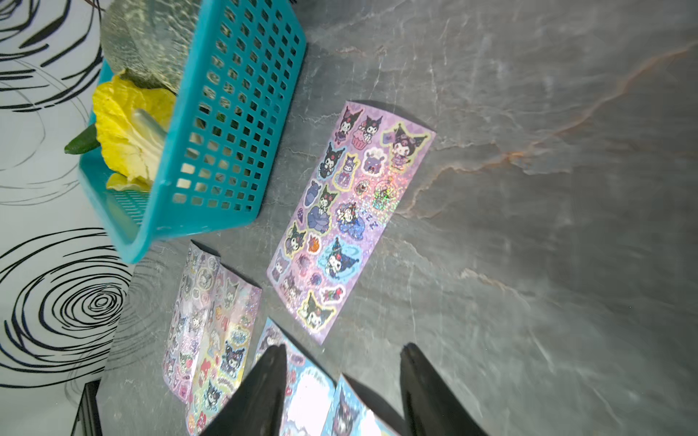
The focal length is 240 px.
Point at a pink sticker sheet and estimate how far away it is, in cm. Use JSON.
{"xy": [369, 161], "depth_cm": 18.8}
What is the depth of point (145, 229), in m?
0.16
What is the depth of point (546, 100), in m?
0.13
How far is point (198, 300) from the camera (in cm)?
30.1
